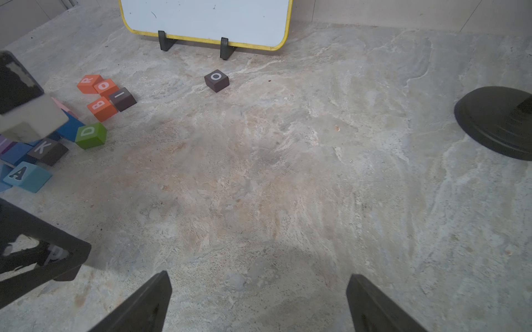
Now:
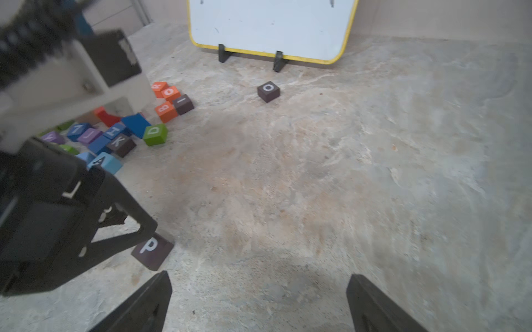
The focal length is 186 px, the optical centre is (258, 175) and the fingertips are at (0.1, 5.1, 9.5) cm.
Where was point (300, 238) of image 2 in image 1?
[257, 224]
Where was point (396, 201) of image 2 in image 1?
[340, 177]
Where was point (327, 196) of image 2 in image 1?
[280, 181]
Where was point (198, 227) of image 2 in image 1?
[151, 231]
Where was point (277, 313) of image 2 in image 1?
[239, 301]
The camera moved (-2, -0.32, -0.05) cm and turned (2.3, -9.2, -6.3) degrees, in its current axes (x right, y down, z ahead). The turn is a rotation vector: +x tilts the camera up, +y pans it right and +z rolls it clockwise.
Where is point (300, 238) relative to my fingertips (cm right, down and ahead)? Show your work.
In image 1: (257, 224)
Lens distortion: small
With the camera's turn undone = (257, 224) rotated by (-2.3, 9.2, 6.3) degrees = (281, 234)
Disparity in x = 281 - 300 = -19 px
Pixels from centre = 281 - 258 = 23 px
Depth = (focal length × move right - pixels from centre × move ahead) / disparity = (186 × (-2) - 23 × (-0.05)) / (-19) = (-372 - (-1.15)) / (-19) = -370.85 / (-19) = 19.5 cm
Right of the camera ≈ 4.4 cm
Down from the camera ≈ 6.1 cm
Offset = (right, down, depth) - fingertips = (4.4, 6.1, 19.5) - (0.1, 5.1, 9.5) = (4.3, 1.0, 10.0) cm
Is that point where the fingertips would close? no
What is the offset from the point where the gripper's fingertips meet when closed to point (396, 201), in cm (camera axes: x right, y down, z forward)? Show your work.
In image 1: (340, 177)
Lens distortion: small
With the camera's turn undone = (340, 177) rotated by (-2.3, 9.2, 6.3) degrees = (378, 197)
Disparity in x = 378 - 396 = -18 px
Pixels from centre = 378 - 258 = 120 px
Depth = (focal length × move right - pixels from centre × move ahead) / disparity = (186 × (-2) - 120 × (-0.05)) / (-18) = (-372 - (-6)) / (-18) = -366 / (-18) = 20.3 cm
Right of the camera ≈ 15.1 cm
Down from the camera ≈ 2.6 cm
Offset = (right, down, depth) - fingertips = (15.1, 2.6, 20.3) - (0.1, 5.1, 9.5) = (15.0, -2.5, 10.8) cm
Is that point where the fingertips would close? no
